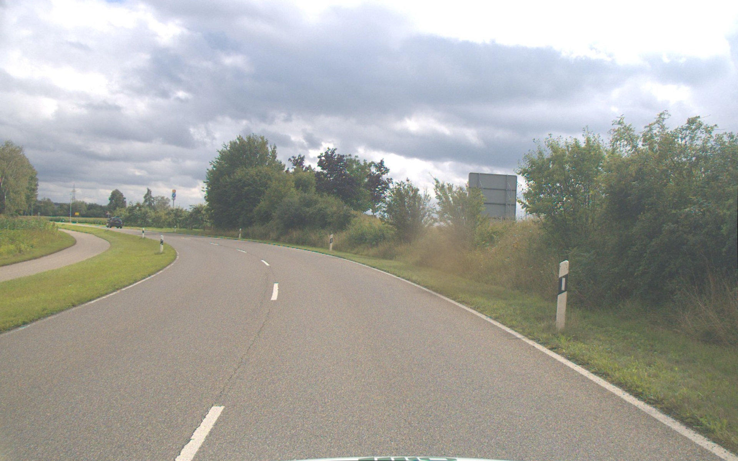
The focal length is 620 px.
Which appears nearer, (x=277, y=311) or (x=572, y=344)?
(x=572, y=344)

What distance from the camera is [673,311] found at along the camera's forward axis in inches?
390

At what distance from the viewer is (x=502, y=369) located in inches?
270

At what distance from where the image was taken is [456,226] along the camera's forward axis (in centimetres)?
2570

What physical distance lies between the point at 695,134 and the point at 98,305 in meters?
11.9

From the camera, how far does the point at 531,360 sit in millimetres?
7336

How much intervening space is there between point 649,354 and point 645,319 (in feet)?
9.48

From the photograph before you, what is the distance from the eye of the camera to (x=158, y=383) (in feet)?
20.6

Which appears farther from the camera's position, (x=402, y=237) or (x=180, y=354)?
(x=402, y=237)

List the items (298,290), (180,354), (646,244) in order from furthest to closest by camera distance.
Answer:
(298,290) > (646,244) > (180,354)

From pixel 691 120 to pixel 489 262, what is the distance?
10132 millimetres

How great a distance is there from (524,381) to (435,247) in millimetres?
20091

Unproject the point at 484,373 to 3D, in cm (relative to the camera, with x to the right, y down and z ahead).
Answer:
(116, 149, 659)

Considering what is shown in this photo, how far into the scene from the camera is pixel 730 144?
11.3 meters

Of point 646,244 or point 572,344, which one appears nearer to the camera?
point 572,344

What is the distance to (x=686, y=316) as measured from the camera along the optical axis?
9462mm

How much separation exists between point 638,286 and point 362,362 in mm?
6145

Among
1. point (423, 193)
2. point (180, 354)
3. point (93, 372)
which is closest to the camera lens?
point (93, 372)

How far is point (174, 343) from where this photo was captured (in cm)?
844

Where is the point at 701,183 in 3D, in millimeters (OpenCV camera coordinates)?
(5723, -717, 10871)

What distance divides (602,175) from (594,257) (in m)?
1.80

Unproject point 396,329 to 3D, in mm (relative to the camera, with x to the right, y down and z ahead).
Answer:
(326, 1502, 9573)

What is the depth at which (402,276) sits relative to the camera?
19.2 m
